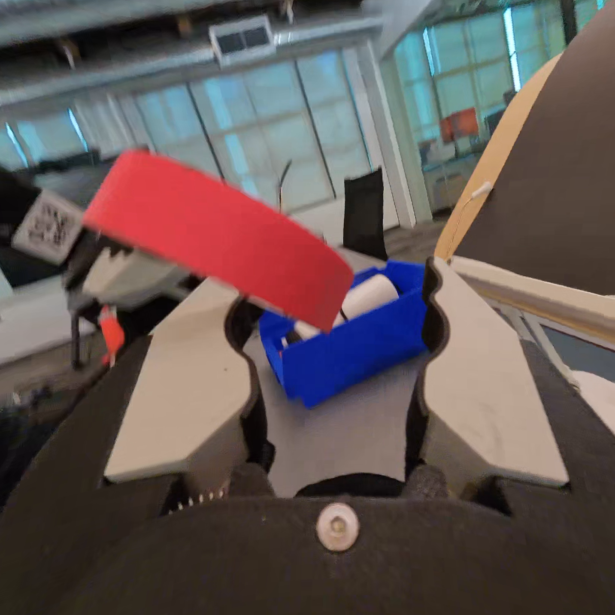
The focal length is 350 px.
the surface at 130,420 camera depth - 0.073 m.
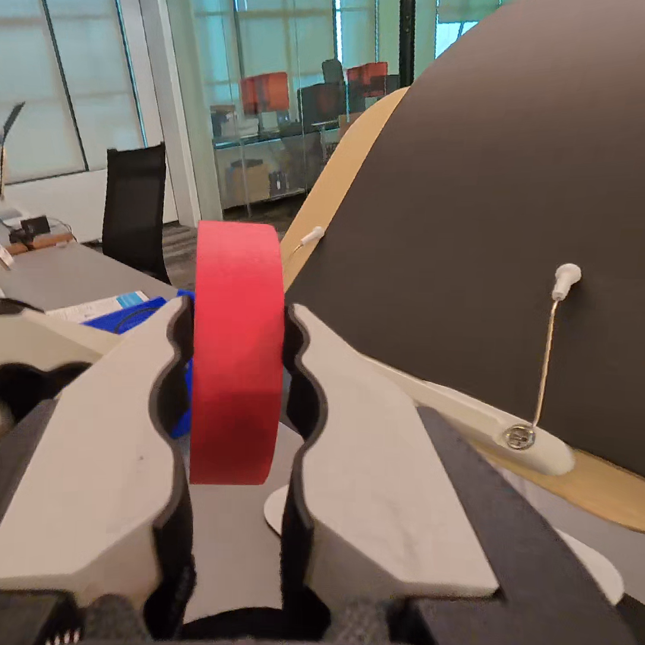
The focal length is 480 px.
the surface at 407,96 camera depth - 0.420 m.
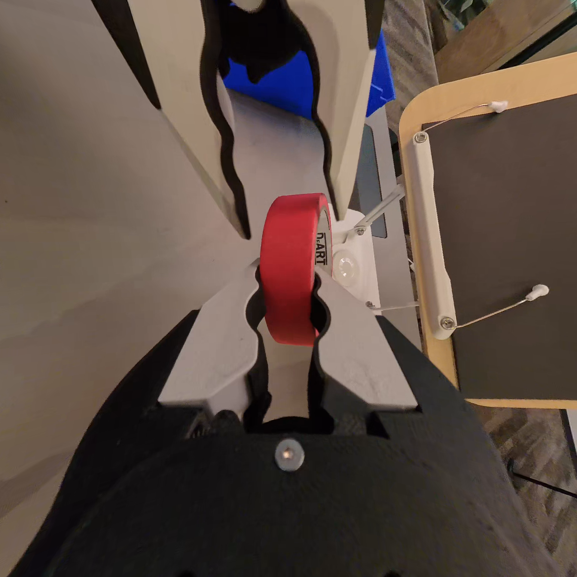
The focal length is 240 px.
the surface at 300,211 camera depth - 0.118 m.
